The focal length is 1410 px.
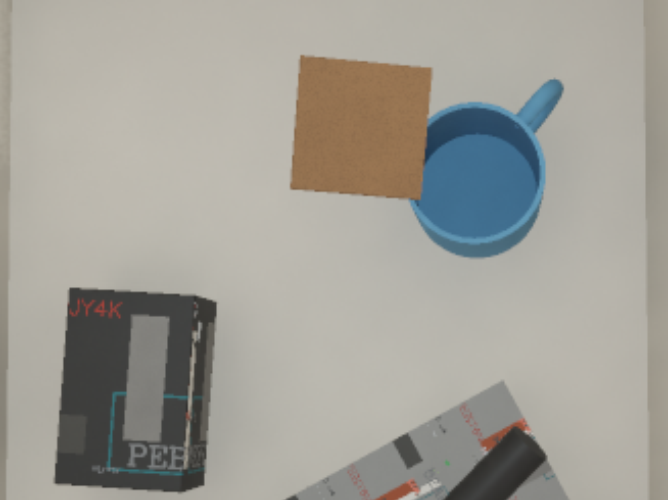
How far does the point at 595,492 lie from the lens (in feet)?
2.726

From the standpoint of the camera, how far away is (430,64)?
2.850ft

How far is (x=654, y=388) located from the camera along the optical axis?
2.609 ft

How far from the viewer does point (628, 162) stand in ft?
2.783

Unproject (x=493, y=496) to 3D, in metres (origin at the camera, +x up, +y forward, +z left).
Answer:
(-0.130, 0.735, -0.084)

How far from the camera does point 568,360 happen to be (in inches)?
33.10

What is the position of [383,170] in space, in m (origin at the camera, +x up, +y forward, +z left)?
(0.040, 0.714, -0.025)

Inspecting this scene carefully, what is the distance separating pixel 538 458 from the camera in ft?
2.397

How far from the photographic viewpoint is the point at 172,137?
2.898 ft

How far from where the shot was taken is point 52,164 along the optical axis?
2.922 feet

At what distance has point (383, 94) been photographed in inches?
27.90

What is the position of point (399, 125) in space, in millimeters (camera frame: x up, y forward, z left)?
(62, 711, -33)
